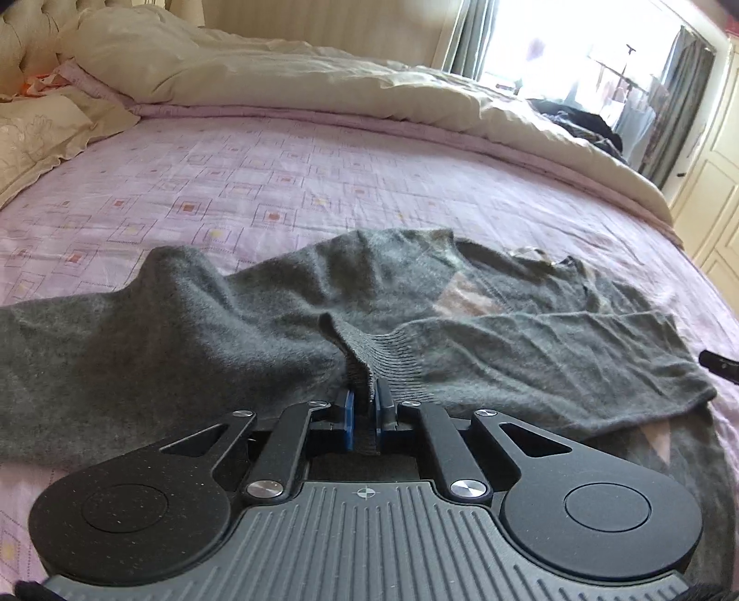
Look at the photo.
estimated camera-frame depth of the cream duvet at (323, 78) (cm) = 49
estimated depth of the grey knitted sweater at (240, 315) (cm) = 19
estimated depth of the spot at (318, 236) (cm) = 27
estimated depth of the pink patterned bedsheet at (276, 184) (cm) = 33
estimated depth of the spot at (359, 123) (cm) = 54
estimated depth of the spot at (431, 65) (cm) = 159
